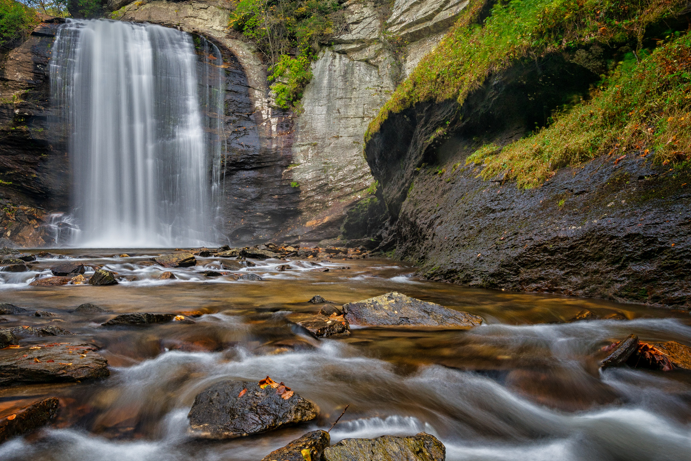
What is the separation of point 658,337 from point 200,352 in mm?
3710

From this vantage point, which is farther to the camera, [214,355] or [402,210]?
[402,210]

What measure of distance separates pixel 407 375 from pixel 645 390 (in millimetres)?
1478

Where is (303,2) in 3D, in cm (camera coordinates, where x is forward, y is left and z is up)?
(1873, 209, 1126)

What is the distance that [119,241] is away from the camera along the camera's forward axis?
50.0ft

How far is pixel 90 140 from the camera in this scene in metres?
15.4

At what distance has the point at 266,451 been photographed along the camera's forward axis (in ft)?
6.36

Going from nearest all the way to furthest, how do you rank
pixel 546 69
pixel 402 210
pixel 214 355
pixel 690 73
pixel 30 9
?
pixel 214 355
pixel 690 73
pixel 546 69
pixel 402 210
pixel 30 9

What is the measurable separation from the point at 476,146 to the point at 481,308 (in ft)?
13.1

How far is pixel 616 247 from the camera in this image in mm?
4612

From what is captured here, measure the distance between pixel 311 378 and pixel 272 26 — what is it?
768 inches

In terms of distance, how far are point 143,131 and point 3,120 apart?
4965 millimetres

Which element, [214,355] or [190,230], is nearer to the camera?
[214,355]

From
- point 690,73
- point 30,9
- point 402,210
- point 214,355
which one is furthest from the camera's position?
point 30,9

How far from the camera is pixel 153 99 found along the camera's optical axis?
16414 millimetres

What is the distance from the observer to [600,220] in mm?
4781

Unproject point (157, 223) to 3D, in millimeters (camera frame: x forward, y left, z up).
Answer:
(16141, 8003, 291)

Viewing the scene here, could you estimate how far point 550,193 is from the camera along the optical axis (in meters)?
5.52

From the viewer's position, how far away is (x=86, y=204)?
15.2m

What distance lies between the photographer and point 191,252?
11.5 m

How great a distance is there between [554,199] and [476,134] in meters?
2.67

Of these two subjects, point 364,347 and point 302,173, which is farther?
point 302,173

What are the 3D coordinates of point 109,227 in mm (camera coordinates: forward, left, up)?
(15355, 9662, 141)
